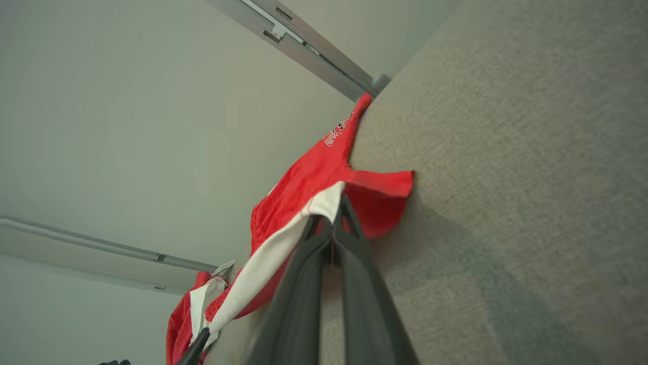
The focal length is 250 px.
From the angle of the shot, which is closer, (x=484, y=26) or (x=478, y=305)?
(x=478, y=305)

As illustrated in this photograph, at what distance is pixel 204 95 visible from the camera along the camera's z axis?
1.742 feet

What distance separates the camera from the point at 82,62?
0.458 metres

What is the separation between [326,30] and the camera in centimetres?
47.4

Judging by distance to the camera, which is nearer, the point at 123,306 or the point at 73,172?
the point at 73,172

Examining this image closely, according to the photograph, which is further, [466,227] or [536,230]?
[466,227]

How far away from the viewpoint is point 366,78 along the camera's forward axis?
538 millimetres

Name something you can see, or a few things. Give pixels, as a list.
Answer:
- garment (304, 197)

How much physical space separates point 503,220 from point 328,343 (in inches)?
6.39

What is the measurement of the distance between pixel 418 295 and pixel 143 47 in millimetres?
597

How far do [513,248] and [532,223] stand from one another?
0.053 feet

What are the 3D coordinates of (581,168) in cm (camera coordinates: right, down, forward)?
(12.9, -0.6, 12.0)

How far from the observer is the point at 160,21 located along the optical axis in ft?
1.423

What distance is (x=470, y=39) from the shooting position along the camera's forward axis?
0.717ft

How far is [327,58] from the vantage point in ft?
1.649

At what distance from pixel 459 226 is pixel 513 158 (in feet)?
0.170

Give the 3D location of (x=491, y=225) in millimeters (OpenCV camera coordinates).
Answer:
(97, 26, 144)

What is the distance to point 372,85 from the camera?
551 mm
